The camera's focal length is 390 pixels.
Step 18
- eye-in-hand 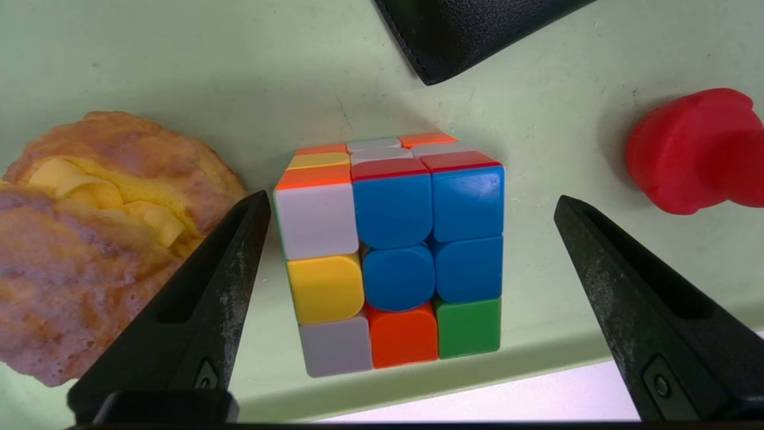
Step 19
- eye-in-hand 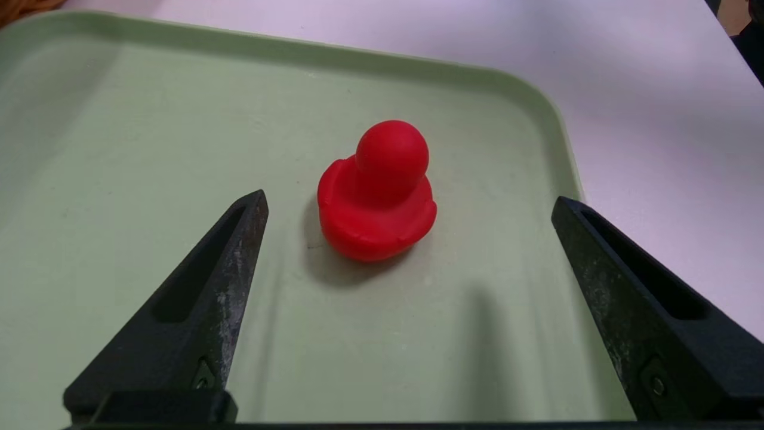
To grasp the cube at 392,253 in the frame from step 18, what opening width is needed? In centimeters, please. Somewhere near 1.8 centimetres.
